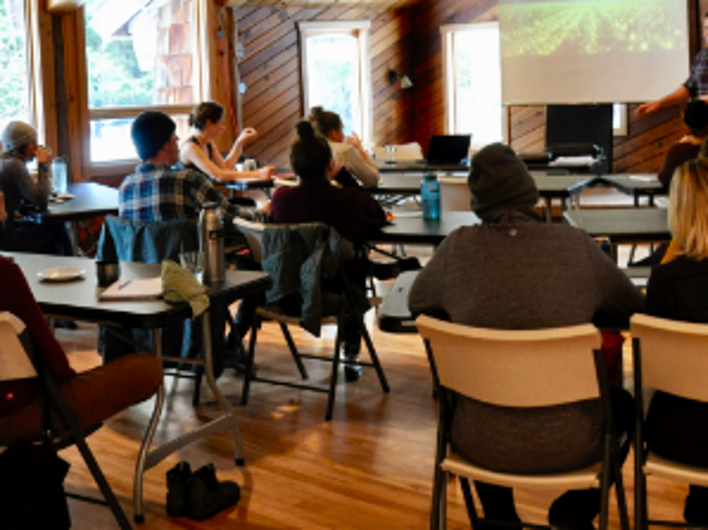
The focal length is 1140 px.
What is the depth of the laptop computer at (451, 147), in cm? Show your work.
Edge pixels: (427, 149), (469, 149)
Physical size across the line of sight ≈ 32.3 cm
Size in the image = 469 - 427 = 42 px
Depth = focal length · physical size / size in the image = 1140 · 32.3 / 42 = 876.7 cm
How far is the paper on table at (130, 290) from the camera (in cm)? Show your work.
Edge pixels: (99, 293), (162, 289)
Physical size across the line of sight ≈ 20.6 cm
Size in the image = √((162 - 99)² + (293 - 289)²) = 63 px
Depth = focal length · physical size / size in the image = 1140 · 20.6 / 63 = 372.8 cm
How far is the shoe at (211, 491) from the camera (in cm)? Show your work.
Edge pixels: (209, 462), (209, 519)
Physical size across the line of sight ≈ 18.1 cm
Size in the image = 519 - 462 = 57 px
Depth = focal length · physical size / size in the image = 1140 · 18.1 / 57 = 362.0 cm
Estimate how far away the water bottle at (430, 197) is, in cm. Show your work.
Edge pixels: (429, 173), (431, 221)
Physical size across the line of sight ≈ 21.3 cm
Size in the image = √((431 - 429)² + (221 - 173)²) = 48 px
Depth = focal length · physical size / size in the image = 1140 · 21.3 / 48 = 505.9 cm
